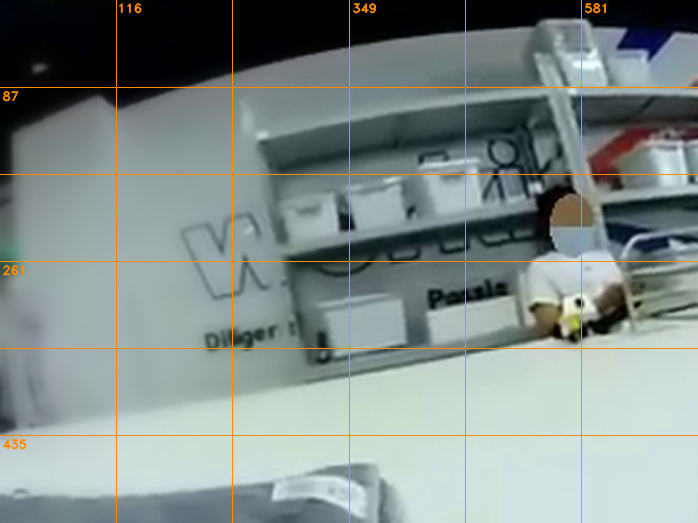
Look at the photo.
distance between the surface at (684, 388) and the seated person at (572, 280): 4.9 feet
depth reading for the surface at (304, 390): 3.3 feet
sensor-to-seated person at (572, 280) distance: 5.9 feet
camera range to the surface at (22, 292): 8.6 feet
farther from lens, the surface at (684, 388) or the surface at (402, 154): The surface at (402, 154)
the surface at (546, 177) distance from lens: 9.3 feet
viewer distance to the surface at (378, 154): 9.5 feet
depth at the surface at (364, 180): 9.5 feet
